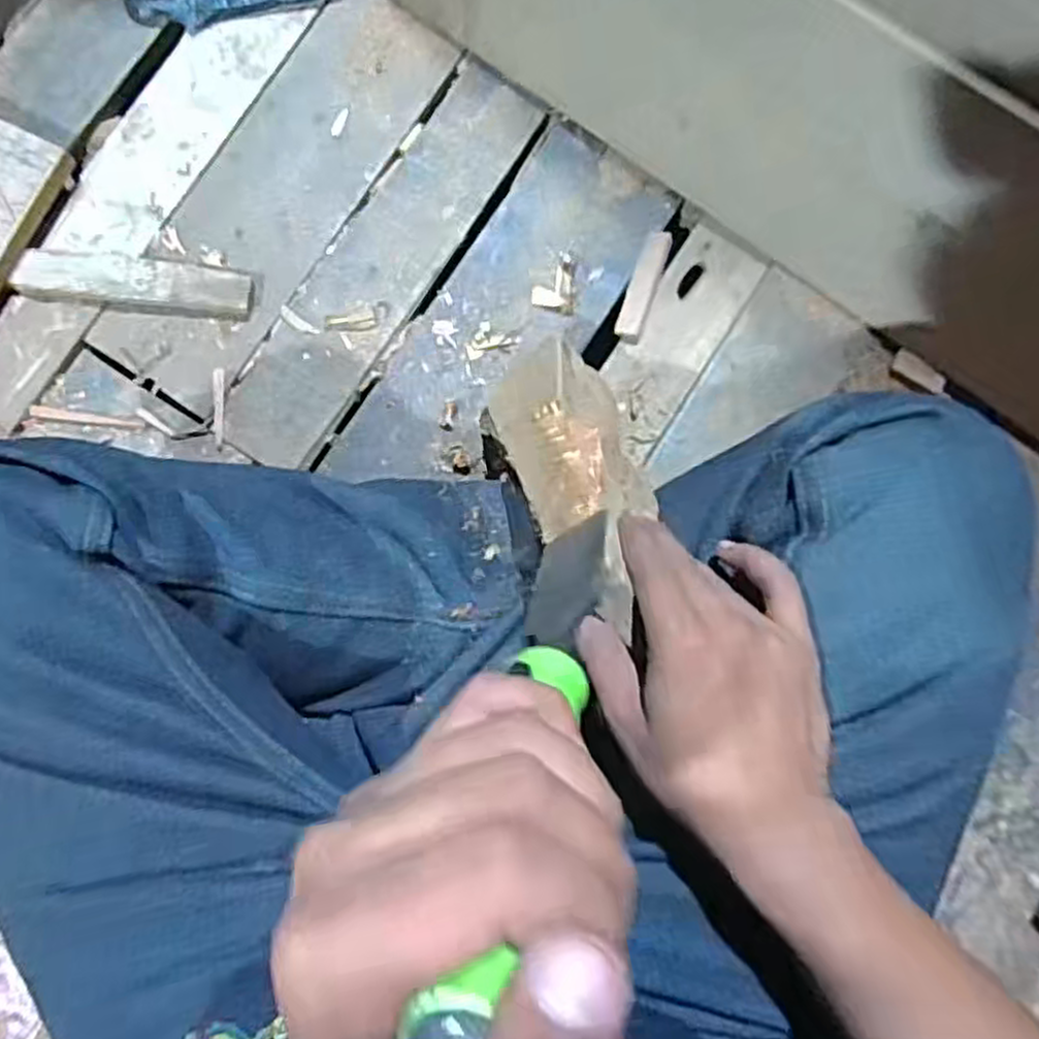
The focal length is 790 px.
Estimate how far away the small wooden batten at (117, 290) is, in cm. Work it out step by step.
Opposite edges: (15, 267), (254, 299)
Physical size ~ 20.0 cm
Size in pixels = sqrt((254 - 15)**2 + (299 - 267)**2) = 241 px
Depth = focal length * physical size / size in pixels = 790 * 20.0 / 241 = 65.6 cm
